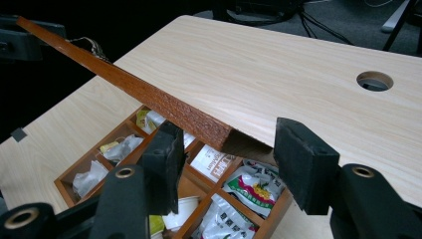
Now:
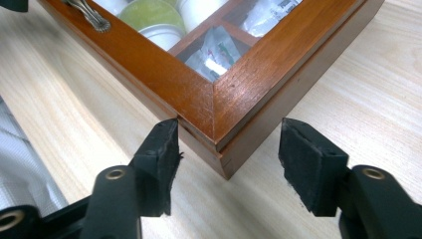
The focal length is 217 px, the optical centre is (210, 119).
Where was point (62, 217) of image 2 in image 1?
on the gripper
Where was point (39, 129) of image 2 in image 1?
out of view
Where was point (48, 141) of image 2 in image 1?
out of view
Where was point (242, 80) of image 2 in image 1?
out of view
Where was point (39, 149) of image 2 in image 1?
out of view
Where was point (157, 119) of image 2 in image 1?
out of view
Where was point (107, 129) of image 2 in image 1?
out of view
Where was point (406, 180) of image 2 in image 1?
out of view
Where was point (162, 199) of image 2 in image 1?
on the gripper
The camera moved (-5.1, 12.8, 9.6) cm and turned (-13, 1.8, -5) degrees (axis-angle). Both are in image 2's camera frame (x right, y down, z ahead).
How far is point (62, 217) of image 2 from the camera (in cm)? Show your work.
Match in image 1: it moves with the camera, so can't triangulate
Estimated depth ~ 5.9 cm
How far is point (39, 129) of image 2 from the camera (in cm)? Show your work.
Match in image 1: out of view, so can't triangulate
Estimated depth ~ 18.1 cm
